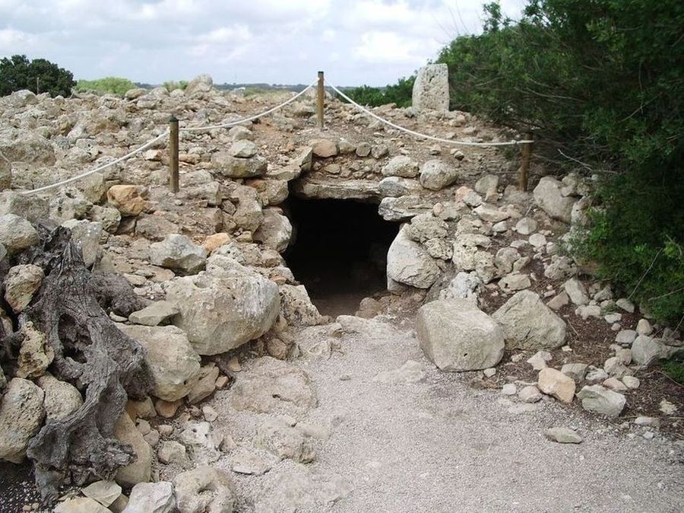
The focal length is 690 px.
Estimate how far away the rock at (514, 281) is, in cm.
514.4
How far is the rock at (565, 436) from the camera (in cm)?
337.6
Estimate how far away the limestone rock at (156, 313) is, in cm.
452.2
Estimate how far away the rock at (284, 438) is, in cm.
330.2
